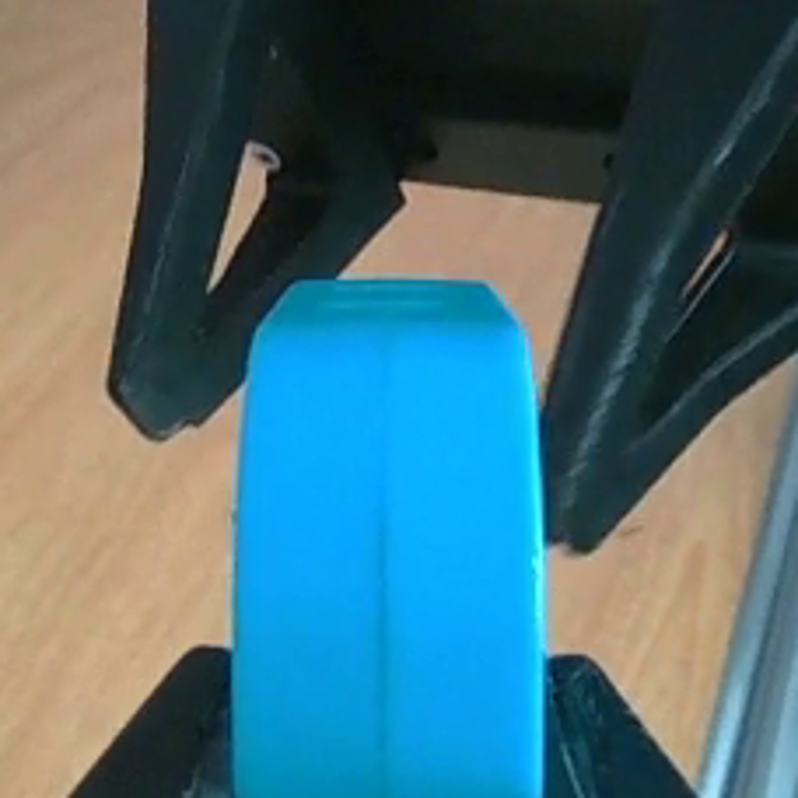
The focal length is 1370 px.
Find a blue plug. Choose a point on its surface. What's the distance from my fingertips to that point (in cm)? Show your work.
Where the fingertips would meet: at (390, 727), depth ~ 9.5 cm
Blue plug: at (386, 603), depth ~ 7.6 cm
Ahead = object depth - fingertip depth = 7.6 - 9.5 = -1.9 cm
Right of the fingertips ~ 0.0 cm
Down from the fingertips ~ -1.4 cm
Total distance = sqrt(ahead**2 + right**2 + down**2) = sqrt((-1.9)**2 + 0.0**2 + (-1.4)**2) = 2.4 cm
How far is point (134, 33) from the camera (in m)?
0.541
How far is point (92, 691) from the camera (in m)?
0.371
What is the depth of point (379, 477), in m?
0.077
